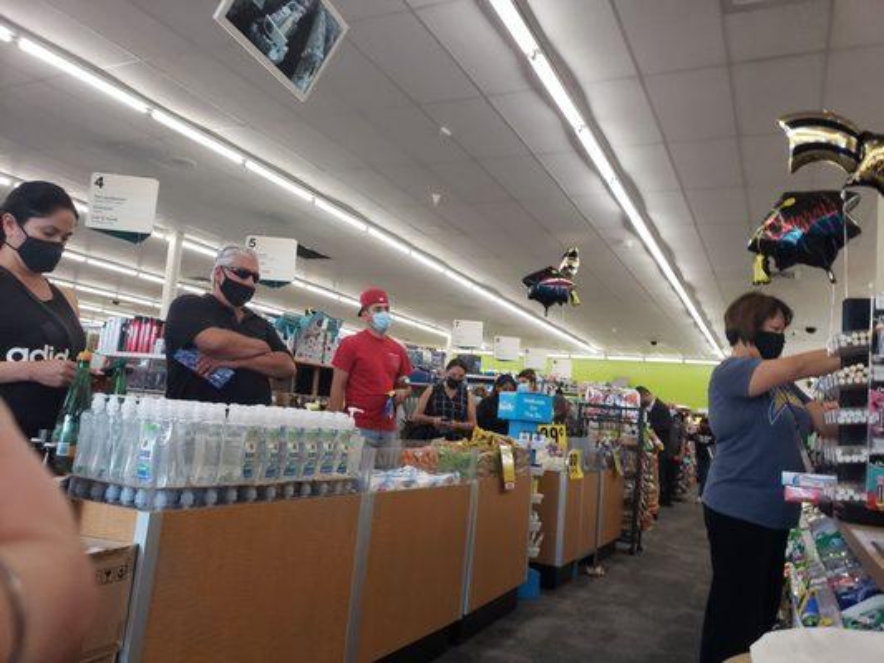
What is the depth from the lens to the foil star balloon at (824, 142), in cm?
262.9
